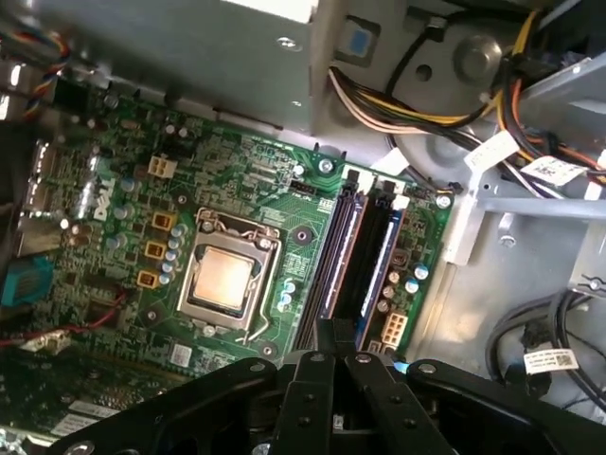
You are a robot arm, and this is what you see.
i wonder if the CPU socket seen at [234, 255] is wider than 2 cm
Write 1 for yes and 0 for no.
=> 1
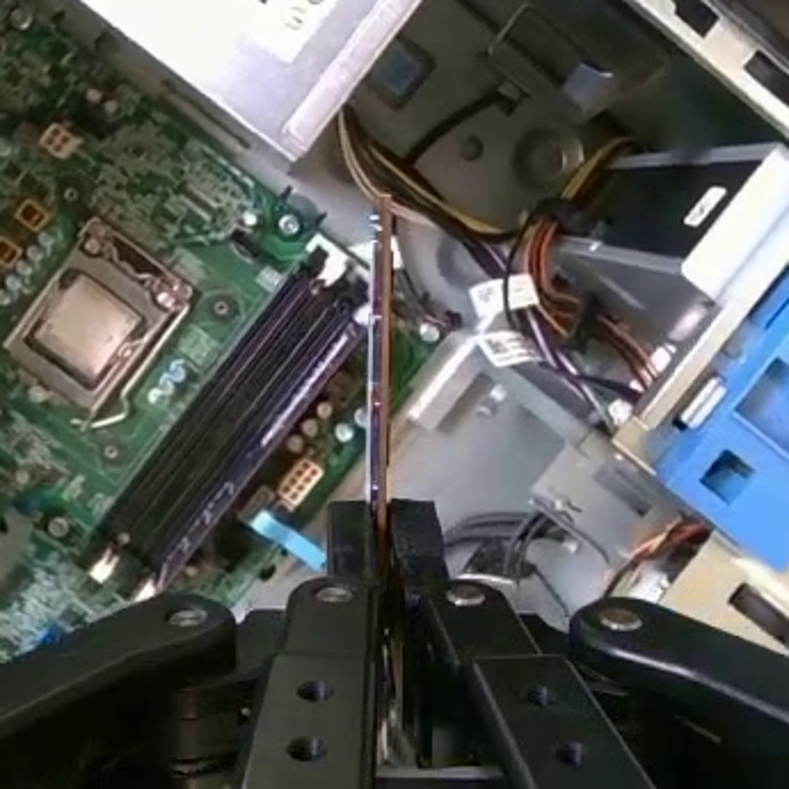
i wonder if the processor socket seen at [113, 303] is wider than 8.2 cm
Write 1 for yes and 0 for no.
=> 0
